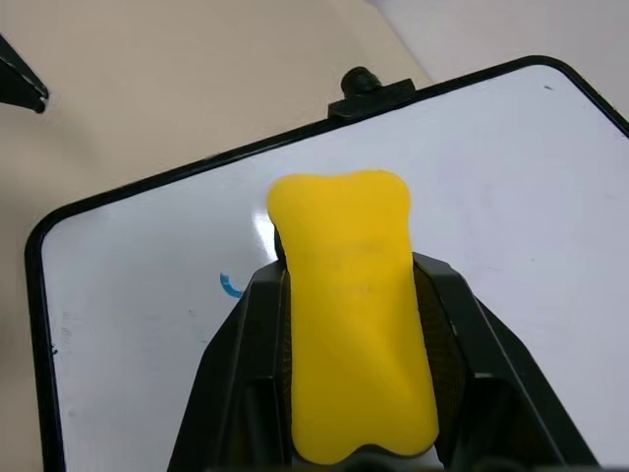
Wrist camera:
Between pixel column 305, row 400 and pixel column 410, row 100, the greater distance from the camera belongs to pixel column 410, row 100.
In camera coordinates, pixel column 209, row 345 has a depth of 2.7 in.
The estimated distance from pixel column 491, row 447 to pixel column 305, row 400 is 1.3 in.
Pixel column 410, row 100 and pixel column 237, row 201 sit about 2.6 in from each other.
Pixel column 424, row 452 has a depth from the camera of 2.7 in.
